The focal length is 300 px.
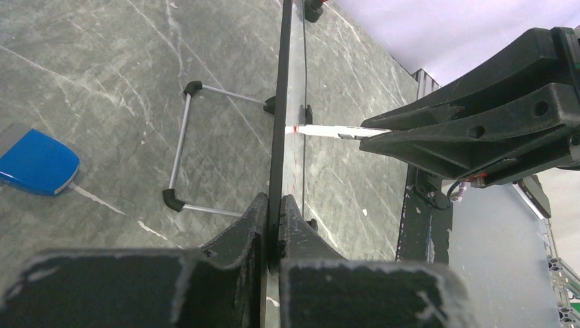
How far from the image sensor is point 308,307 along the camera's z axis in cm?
3.1

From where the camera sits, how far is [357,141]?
487 mm

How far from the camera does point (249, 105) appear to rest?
0.388m

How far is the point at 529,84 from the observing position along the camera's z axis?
174mm

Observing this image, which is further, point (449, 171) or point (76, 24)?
point (76, 24)

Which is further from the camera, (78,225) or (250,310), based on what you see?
(78,225)

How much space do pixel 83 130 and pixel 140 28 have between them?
149mm

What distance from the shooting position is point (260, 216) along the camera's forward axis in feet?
0.365

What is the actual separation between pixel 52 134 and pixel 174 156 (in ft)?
0.336

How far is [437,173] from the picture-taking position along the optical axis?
9.04 inches

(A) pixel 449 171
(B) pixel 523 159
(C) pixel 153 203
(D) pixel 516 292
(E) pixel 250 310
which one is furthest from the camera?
(D) pixel 516 292

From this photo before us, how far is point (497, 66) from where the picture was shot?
178 millimetres

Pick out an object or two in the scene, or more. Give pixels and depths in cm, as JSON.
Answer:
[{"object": "blue block", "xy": [37, 164], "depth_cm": 22.4}]

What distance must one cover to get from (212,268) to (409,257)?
0.465 m

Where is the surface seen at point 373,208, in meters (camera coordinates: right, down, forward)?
(0.128, 0.064, 0.446)

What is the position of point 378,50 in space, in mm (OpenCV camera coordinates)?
(199, -256, 654)

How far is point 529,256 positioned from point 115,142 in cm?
85.5

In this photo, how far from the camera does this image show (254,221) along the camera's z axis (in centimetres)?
10.5
